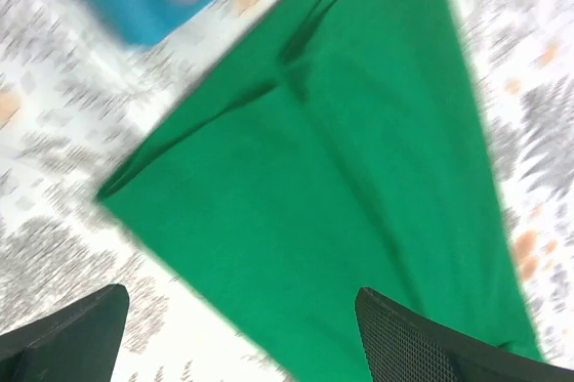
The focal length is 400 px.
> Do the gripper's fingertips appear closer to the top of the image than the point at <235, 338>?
Yes.
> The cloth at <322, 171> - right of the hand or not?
yes
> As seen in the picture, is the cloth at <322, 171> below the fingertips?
No.
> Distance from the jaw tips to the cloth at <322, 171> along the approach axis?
Roughly 12.1 cm ahead of the tips.
